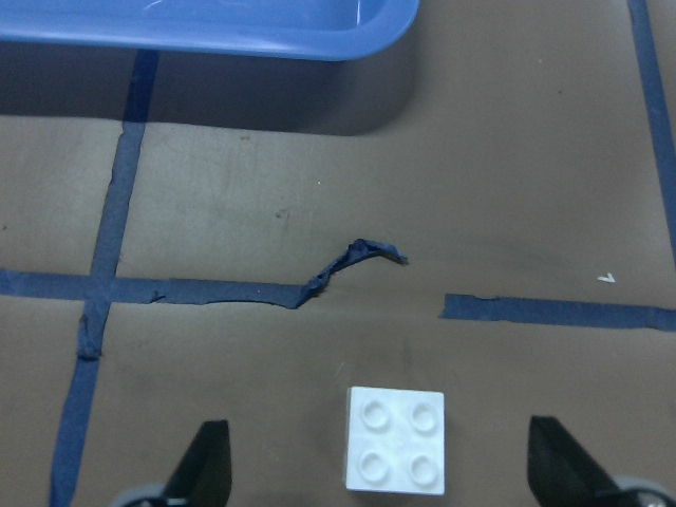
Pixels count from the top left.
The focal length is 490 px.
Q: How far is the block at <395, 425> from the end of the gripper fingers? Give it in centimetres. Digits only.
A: 0.8
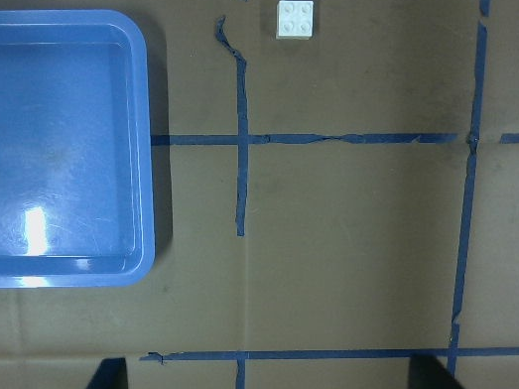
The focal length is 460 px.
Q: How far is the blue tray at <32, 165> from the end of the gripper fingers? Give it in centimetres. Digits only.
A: 38.9
